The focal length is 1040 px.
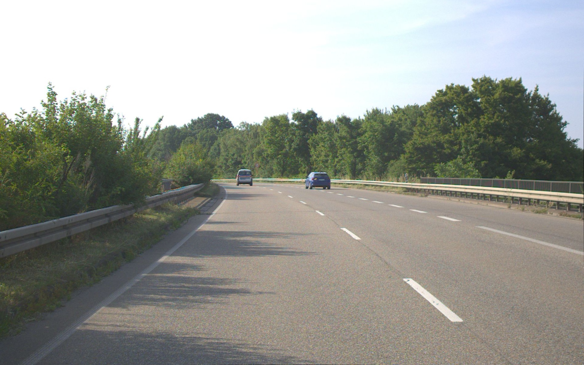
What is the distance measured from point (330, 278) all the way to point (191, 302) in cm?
302

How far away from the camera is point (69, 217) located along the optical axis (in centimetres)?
1636

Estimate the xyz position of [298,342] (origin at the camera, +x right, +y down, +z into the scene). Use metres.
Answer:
(0.07, 1.44, 9.25)

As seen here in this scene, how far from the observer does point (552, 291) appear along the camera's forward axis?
13.2m

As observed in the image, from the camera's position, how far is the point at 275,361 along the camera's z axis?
8366mm

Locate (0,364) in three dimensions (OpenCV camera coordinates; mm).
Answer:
(-2242, 1426, 8071)

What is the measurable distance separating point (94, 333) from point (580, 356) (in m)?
4.33

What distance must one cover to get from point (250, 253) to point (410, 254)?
288cm

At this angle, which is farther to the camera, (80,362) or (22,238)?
(22,238)

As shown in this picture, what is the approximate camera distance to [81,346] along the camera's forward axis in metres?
8.96

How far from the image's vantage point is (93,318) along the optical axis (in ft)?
34.9

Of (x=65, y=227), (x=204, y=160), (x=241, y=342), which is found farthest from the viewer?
(x=204, y=160)

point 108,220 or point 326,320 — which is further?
point 108,220

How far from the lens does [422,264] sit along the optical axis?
16.5 meters

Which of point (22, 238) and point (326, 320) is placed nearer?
point (326, 320)

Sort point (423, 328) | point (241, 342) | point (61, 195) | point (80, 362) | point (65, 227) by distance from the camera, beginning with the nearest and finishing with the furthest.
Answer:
1. point (80, 362)
2. point (241, 342)
3. point (423, 328)
4. point (65, 227)
5. point (61, 195)

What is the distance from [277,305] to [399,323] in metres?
1.81

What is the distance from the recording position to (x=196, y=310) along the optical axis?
11.2 m

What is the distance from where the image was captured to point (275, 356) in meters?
8.51

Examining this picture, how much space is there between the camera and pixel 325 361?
837 centimetres

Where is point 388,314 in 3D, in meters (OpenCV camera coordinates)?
(1.04, 1.43, 11.02)

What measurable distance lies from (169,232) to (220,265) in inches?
265

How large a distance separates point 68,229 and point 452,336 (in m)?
7.18
